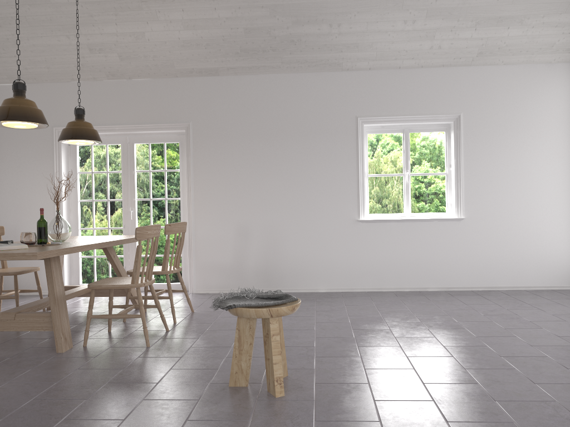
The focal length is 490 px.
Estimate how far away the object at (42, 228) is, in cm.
410.7
